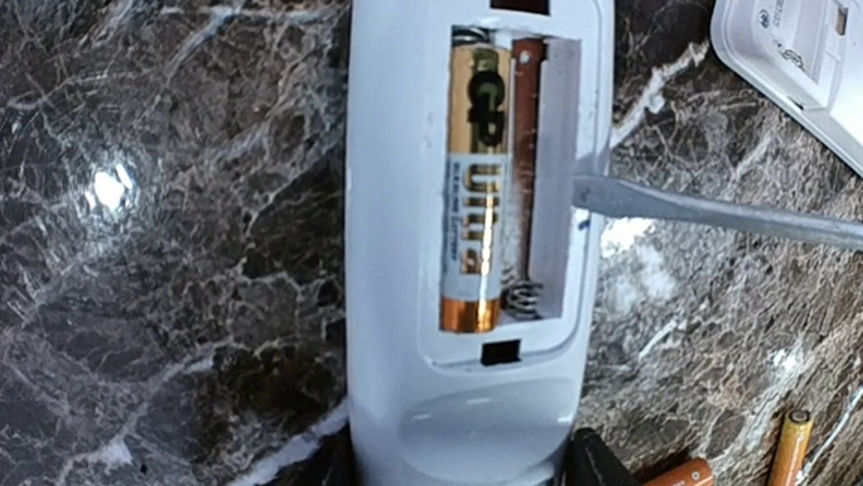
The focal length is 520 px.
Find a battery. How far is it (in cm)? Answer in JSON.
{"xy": [478, 158], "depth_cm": 7.2}
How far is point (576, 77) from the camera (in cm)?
7.6
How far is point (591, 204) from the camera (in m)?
0.08
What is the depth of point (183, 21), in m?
0.08
